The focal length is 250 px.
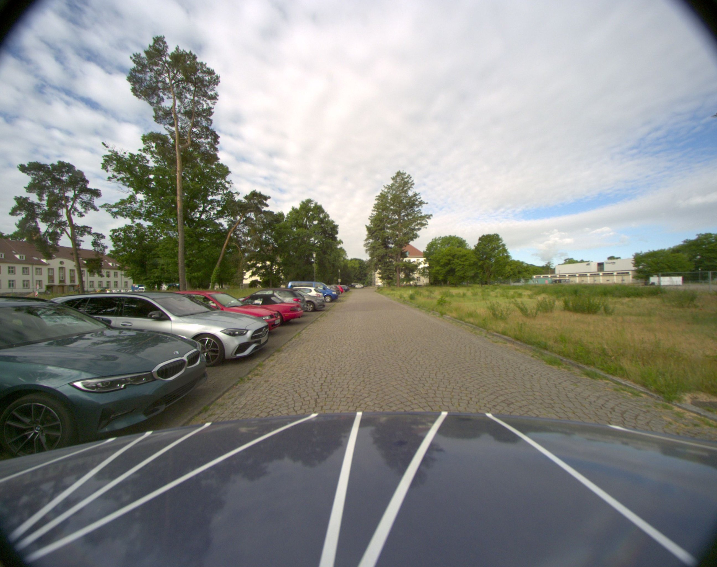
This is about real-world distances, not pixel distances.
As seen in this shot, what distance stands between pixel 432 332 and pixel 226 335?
21.1ft

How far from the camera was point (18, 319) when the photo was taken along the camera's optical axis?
10.4 feet

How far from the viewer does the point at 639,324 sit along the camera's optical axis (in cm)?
781

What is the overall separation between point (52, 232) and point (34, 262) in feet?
196

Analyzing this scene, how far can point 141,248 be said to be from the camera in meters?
60.2

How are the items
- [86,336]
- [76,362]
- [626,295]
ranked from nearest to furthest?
[76,362] < [86,336] < [626,295]

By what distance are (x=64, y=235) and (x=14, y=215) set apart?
6.04m

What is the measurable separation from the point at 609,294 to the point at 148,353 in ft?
79.9

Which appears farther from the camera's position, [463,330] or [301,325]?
[301,325]

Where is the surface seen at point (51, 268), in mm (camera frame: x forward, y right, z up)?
(78111, -95802, 5593)

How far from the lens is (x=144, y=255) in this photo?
60.7 metres

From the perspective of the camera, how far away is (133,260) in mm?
57837

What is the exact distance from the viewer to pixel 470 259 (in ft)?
190

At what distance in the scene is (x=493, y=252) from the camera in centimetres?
4977

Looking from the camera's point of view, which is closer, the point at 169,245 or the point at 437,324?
the point at 437,324

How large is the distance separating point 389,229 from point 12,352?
64000 millimetres

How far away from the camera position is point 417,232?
193ft

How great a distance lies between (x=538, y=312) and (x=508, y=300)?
1083 cm

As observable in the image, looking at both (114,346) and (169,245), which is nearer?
(114,346)

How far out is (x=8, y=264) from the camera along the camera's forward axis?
68621 millimetres

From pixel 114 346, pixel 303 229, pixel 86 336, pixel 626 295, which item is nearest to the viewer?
pixel 114 346

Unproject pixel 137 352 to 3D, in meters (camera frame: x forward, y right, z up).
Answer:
(3.26, -2.88, -0.86)

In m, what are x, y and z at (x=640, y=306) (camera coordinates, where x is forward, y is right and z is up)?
(13.28, 14.82, -1.07)
